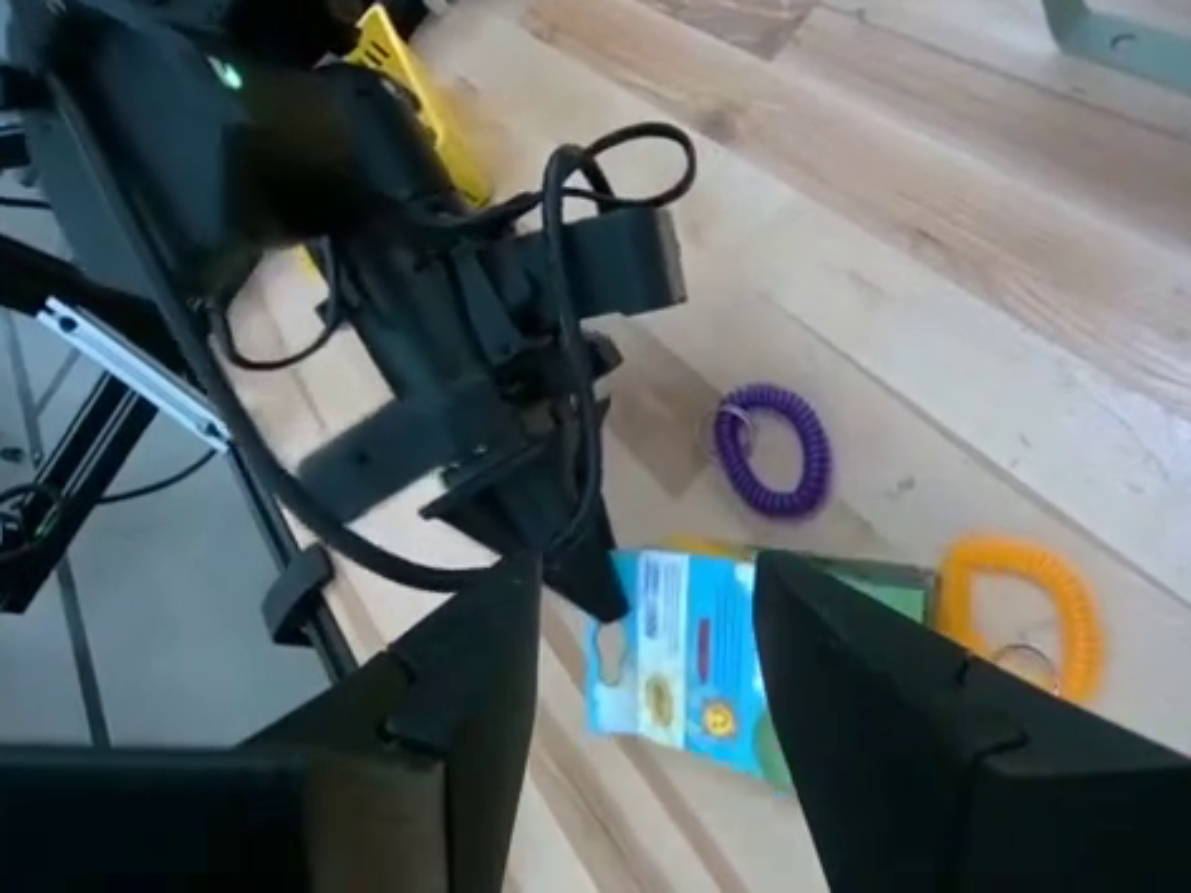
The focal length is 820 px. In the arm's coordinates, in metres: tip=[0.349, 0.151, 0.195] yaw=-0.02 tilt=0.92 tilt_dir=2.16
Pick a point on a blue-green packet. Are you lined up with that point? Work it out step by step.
Blue-green packet: at (674, 664)
Spot straight below the gripper: (985, 676)
Gap right in the picture ~ -0.090 m
Gap up in the picture ~ 0.005 m
Picture right, in the arm's axes = (cos(yaw), sin(yaw)) = (cos(-0.02), sin(-0.02)) = (1.000, -0.020)
Picture up, in the arm's axes = (-sin(yaw), cos(yaw)) = (0.020, 1.000)
Move = gap right * picture right + gap up * picture up = -0.090 * (1.000, -0.020) + 0.005 * (0.020, 1.000) = (-0.090, 0.007) m
Goal = tip + move = (0.349, 0.151) + (-0.090, 0.007) = (0.259, 0.158) m
Length of the move = sqrt((-0.090)**2 + 0.007**2) = 0.090 m
Lined up (within 0.02 m)? 0.090 >= 0.02, so no
